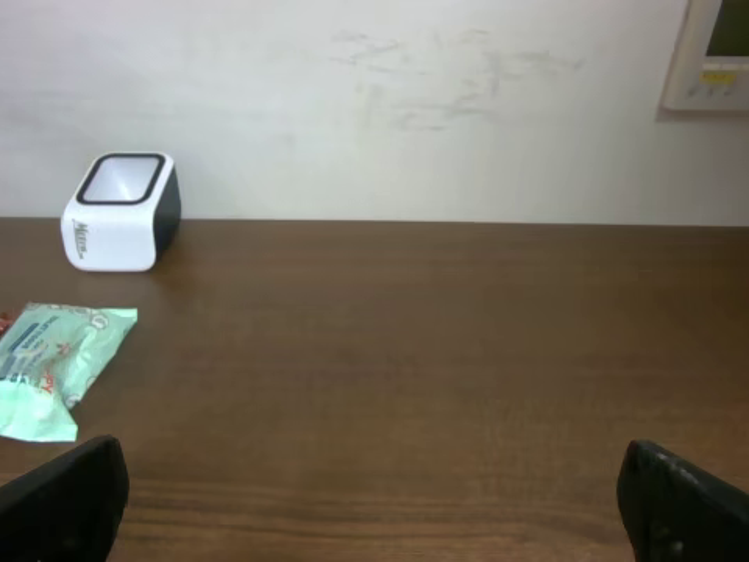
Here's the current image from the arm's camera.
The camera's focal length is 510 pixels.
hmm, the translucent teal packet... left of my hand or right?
left

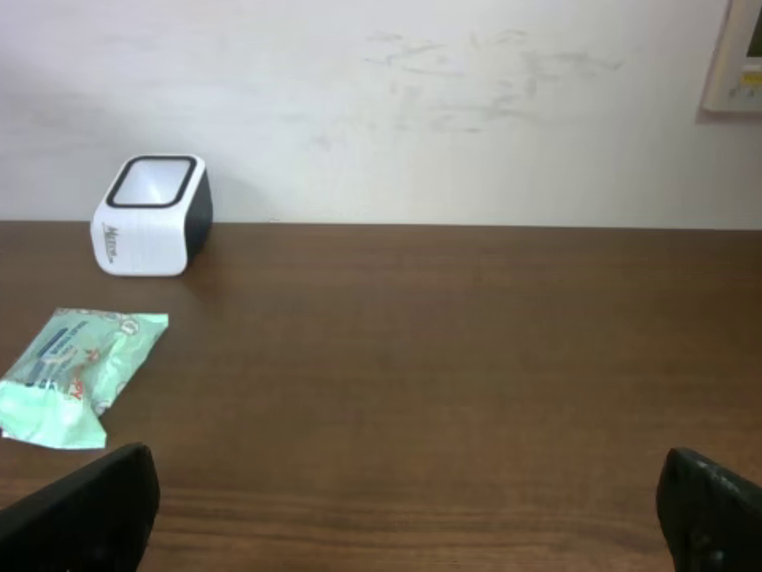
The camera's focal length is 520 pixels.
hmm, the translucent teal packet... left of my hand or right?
left

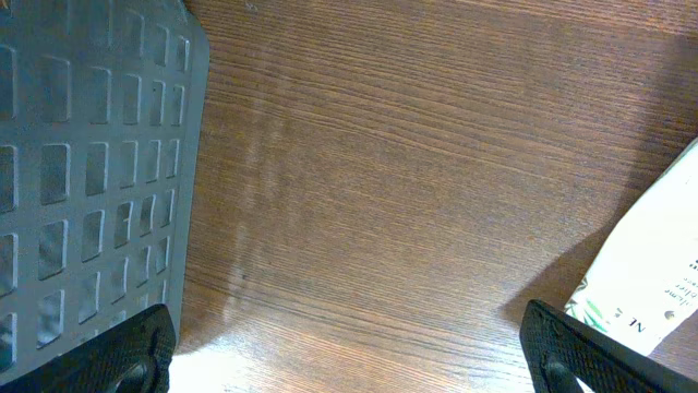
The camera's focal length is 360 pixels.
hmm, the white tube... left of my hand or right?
right

